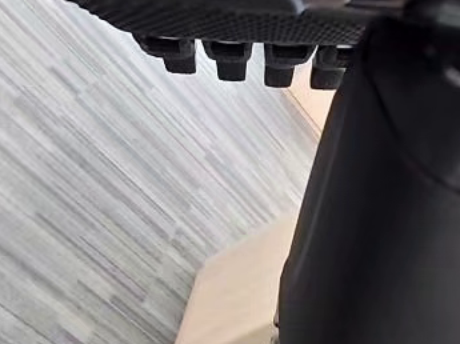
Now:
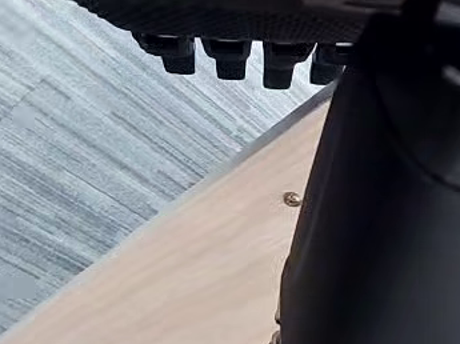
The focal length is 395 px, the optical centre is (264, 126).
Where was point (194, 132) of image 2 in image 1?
[126, 236]
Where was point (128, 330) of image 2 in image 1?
out of view
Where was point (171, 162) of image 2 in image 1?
[94, 271]
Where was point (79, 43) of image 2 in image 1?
[15, 135]
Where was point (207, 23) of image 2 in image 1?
on the gripper
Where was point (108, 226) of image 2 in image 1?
out of view
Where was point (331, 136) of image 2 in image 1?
on the gripper
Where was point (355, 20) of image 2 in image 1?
on the gripper
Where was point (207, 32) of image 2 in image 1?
on the gripper
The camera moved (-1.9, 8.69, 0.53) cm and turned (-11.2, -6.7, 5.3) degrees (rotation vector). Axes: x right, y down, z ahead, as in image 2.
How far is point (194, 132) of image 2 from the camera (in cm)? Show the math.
Same point in image 1: (126, 236)
Lens distortion: small
Corrected for the turn = (126, 236) rotated by (11.2, 6.7, -5.3) degrees = (186, 163)
Parallax in y = 163 − 132 = 31 px
Pixels from centre = 163 − 126 = 37 px
Depth = (focal length × move down − pixels from centre × move ahead) ÷ parallax = (395 × 8.69 − 37 × 0.53) ÷ 31 = (3432.55 − 19.61) ÷ 31 = 3412.94 ÷ 31 = 110.1 cm
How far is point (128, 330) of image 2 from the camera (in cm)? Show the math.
Same point in image 1: out of view, so can't triangulate
Depth ≈ 29.5 cm
